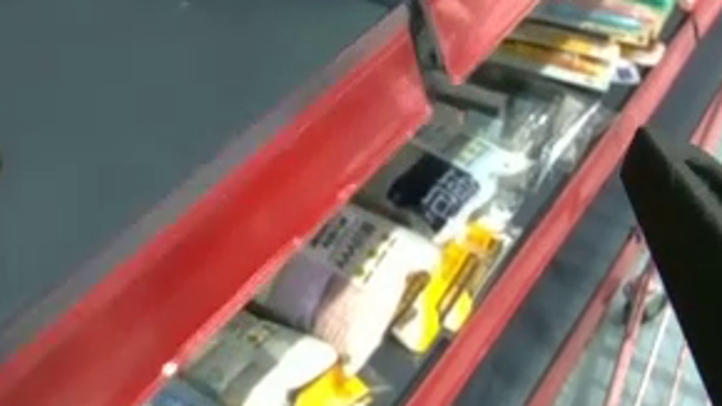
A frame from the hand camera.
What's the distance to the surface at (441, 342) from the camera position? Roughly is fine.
28 inches.
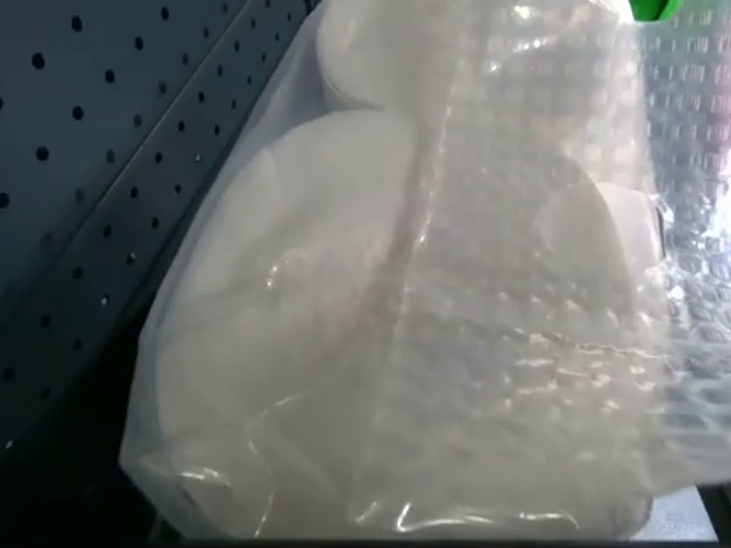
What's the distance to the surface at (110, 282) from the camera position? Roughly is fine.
10 inches.
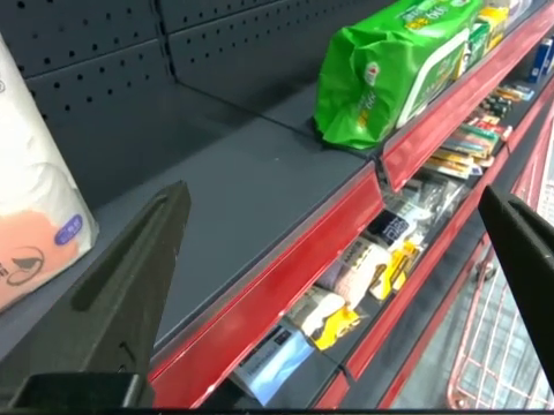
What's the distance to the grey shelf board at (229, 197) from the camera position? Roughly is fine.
13 inches.
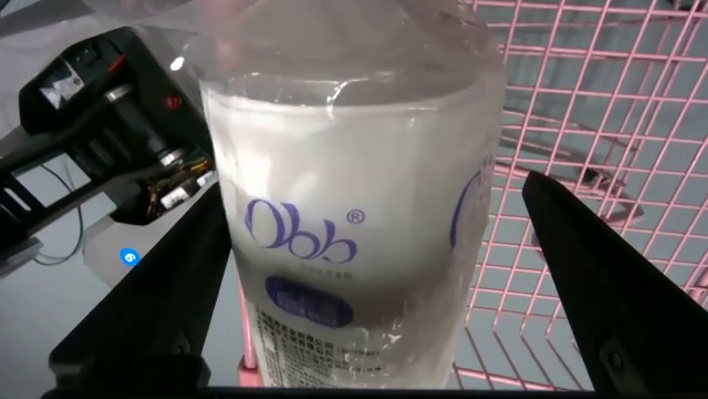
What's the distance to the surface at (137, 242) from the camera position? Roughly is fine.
30 inches.
